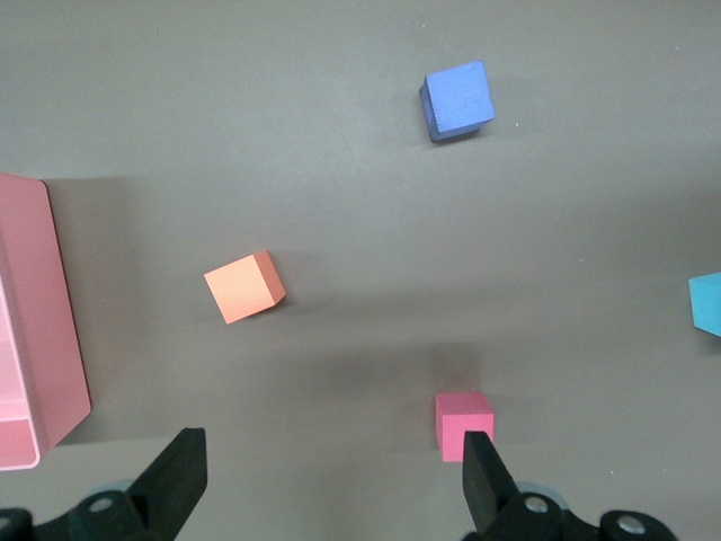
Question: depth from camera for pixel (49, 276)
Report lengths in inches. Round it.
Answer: roughly 20 inches

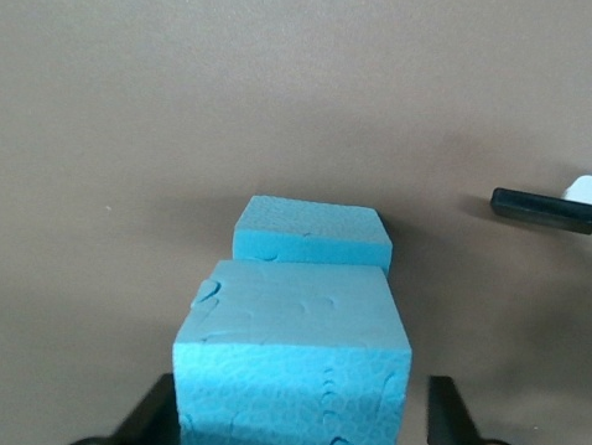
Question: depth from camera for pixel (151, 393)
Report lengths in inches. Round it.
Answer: roughly 6 inches

